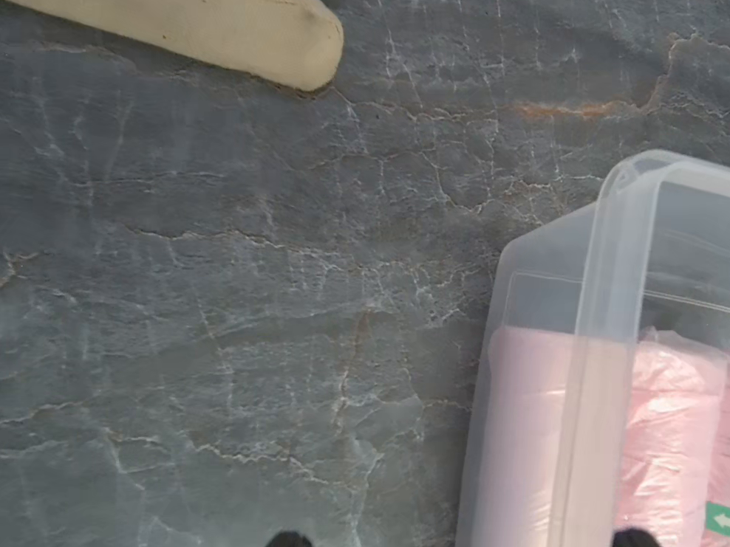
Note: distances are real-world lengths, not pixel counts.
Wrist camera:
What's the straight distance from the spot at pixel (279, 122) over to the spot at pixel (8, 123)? 3 inches
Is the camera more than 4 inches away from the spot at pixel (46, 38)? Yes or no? yes
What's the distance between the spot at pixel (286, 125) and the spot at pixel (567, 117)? 5 inches
